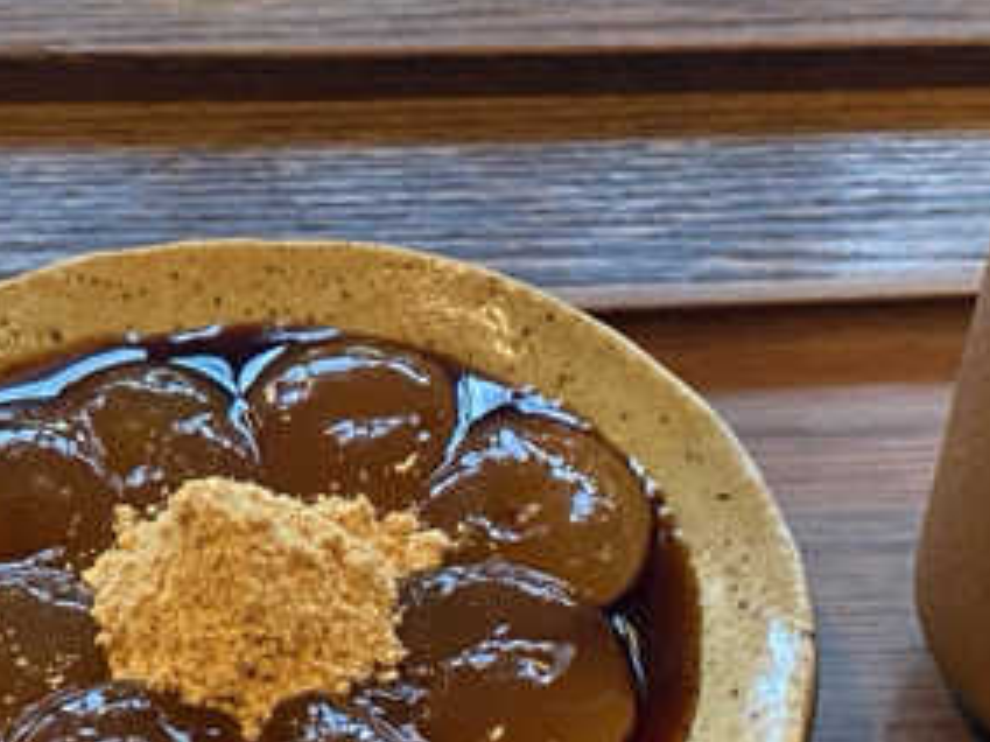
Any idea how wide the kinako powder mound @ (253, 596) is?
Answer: 47 millimeters.
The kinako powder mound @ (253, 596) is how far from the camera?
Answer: 378 millimeters.
